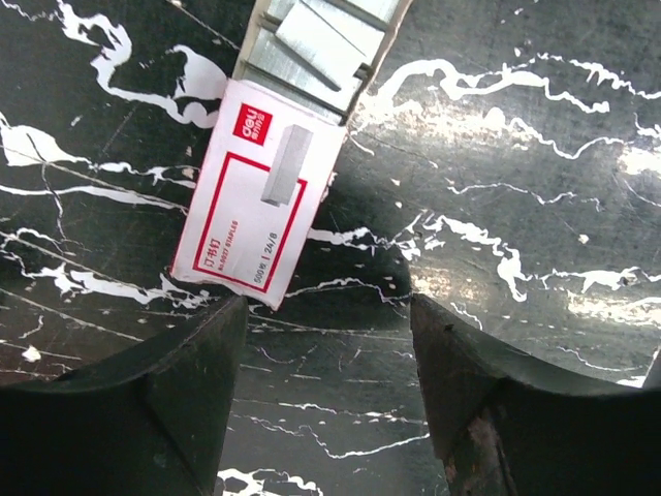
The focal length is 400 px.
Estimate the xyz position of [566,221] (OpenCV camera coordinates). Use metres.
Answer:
(0.089, -0.011, 0.151)

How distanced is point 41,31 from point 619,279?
0.222 m

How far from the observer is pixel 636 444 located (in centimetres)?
4.6

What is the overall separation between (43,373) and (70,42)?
0.404ft

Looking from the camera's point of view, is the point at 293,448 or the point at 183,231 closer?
the point at 183,231

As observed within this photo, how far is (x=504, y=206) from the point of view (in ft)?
0.485

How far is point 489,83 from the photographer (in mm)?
134

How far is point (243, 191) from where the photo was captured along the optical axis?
129 mm

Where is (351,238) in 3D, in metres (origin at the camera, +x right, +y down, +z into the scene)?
(0.007, -0.005, 0.148)

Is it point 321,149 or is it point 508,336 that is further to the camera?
point 508,336

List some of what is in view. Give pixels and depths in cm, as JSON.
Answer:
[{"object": "red-and-white staple box", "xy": [258, 196], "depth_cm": 13.0}]

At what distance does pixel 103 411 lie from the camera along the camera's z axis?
58mm

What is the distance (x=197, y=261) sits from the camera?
136 millimetres

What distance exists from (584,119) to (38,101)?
0.182m

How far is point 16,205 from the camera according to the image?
137 millimetres

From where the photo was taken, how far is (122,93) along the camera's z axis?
0.128 meters

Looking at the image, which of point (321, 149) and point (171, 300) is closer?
point (321, 149)

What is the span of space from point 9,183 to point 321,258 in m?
0.109
